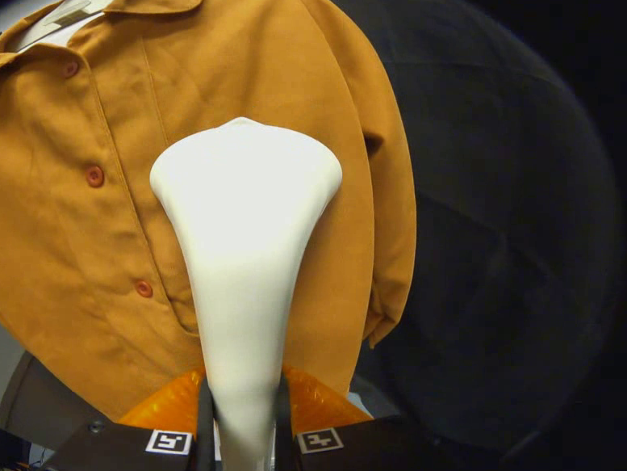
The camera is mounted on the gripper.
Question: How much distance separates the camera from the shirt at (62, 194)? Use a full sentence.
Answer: The shirt at (62, 194) is at a depth of 4.6 in.

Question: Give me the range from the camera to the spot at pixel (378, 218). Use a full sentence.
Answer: From the look of it, the spot at pixel (378, 218) is 8.3 in from the camera.

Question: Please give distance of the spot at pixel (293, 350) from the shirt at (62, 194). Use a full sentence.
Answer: Between the spot at pixel (293, 350) and the shirt at (62, 194), the distance is 9.2 in.

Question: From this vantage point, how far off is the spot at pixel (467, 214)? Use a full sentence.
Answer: Relative to the camera, the spot at pixel (467, 214) sits at a depth of 20.0 in.

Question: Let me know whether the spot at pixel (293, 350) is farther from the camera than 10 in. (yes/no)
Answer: no

